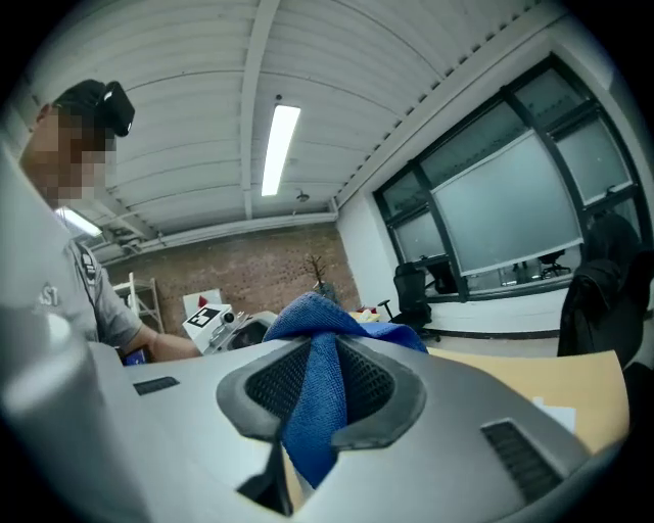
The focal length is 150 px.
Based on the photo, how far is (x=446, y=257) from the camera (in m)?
1.884

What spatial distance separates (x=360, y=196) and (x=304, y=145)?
1467 mm

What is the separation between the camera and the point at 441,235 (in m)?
1.876

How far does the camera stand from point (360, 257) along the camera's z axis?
3.208m

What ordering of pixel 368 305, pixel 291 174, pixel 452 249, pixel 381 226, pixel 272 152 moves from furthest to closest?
pixel 368 305 > pixel 381 226 > pixel 291 174 > pixel 452 249 > pixel 272 152

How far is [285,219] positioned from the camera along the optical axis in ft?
9.252

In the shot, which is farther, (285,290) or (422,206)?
(285,290)

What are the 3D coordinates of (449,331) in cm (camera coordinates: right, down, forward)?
(173.2, 98.5, 169.1)

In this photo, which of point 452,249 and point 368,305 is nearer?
point 452,249

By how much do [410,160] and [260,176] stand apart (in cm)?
232.1

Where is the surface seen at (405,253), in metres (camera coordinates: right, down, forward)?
(1.450, -0.120, 2.580)

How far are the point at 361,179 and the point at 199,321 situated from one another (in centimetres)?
293.3

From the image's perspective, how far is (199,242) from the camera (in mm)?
2452

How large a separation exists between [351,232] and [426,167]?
1.896 m

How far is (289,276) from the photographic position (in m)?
3.018

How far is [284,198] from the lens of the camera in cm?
279.6

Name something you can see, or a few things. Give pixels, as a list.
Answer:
- cloth (315, 409)

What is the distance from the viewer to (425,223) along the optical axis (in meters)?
2.133
